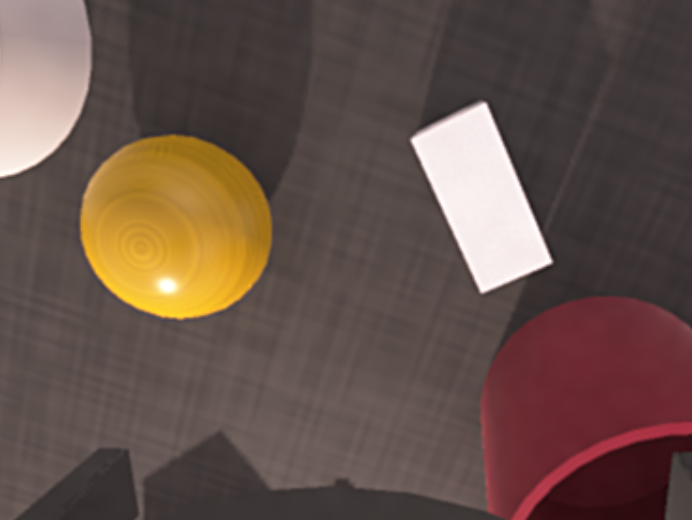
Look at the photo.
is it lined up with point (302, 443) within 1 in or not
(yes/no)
no
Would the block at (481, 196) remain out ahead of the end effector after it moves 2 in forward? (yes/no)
yes
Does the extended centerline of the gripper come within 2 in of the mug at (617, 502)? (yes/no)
no
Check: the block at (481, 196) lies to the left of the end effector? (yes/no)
no
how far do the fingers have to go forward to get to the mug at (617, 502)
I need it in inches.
4.8 in from the fingertips.
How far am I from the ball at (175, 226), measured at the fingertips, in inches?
Something like 4.0 in.
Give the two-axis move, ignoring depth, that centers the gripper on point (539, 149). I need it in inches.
That's 1.6 in right and 2.3 in up.
